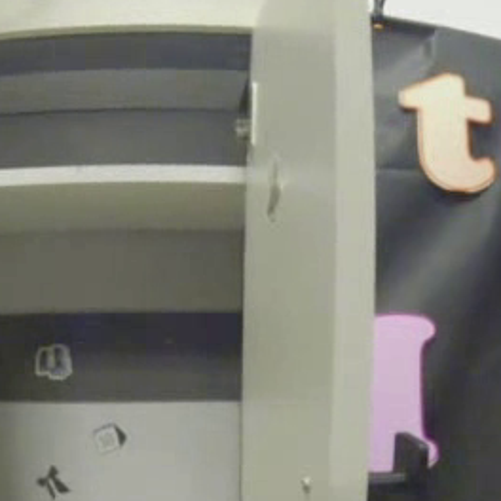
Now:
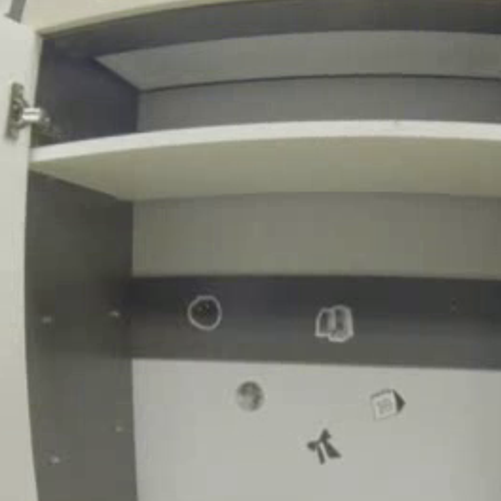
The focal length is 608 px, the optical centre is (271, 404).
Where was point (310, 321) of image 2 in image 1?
[29, 360]
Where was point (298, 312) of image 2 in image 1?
[19, 352]
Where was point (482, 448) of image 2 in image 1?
[205, 477]
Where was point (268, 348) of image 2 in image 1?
out of view
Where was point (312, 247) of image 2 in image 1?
[31, 285]
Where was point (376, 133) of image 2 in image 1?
[53, 179]
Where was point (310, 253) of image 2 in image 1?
[30, 290]
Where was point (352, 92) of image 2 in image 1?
[77, 128]
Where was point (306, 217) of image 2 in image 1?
[26, 254]
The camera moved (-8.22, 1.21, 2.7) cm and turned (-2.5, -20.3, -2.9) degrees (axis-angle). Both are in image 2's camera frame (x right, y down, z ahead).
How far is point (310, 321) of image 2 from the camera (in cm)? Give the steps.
Match in image 1: (29, 360)
Lens distortion: too large to triangulate
Depth by eye: about 80.2 cm
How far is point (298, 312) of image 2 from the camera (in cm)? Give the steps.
Match in image 1: (19, 352)
Lens distortion: too large to triangulate
Depth by eye: about 80.2 cm
